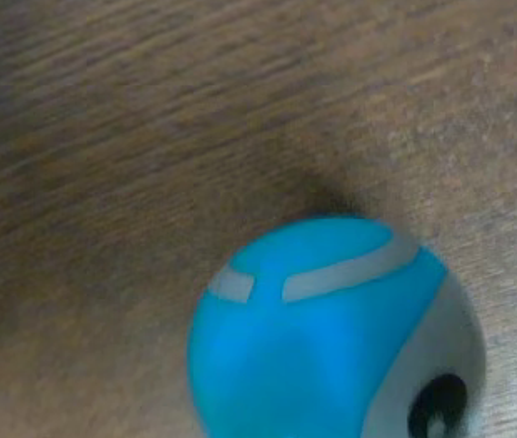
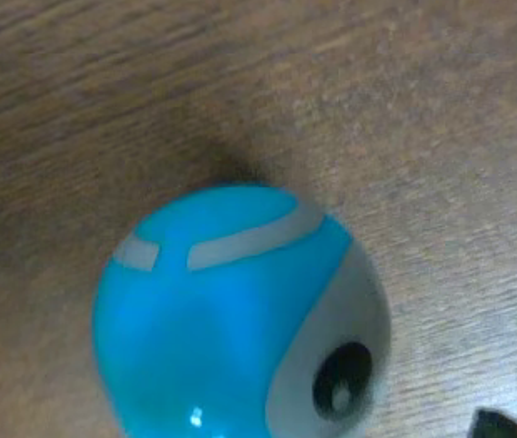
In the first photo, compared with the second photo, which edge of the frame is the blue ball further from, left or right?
left
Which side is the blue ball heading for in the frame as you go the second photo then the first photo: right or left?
right
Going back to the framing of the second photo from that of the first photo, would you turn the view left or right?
right
